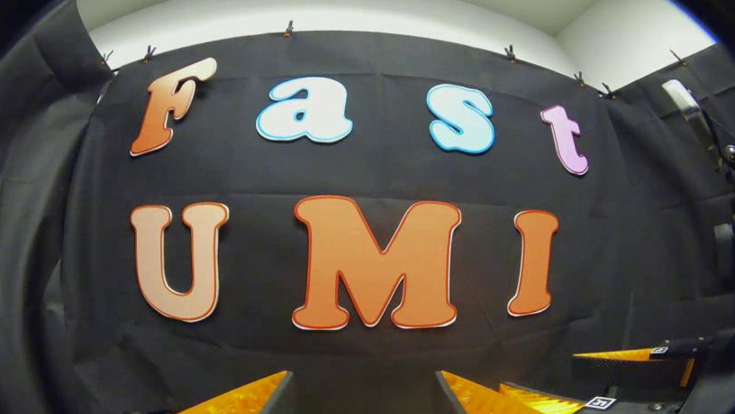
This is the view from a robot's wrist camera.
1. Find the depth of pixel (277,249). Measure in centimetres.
52.6 cm
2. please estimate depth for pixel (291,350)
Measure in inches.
20.0 in
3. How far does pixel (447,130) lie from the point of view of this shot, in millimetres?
590 mm
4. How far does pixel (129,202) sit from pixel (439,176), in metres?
0.697 m
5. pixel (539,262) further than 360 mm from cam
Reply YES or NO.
YES
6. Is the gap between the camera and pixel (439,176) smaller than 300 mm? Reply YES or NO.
NO
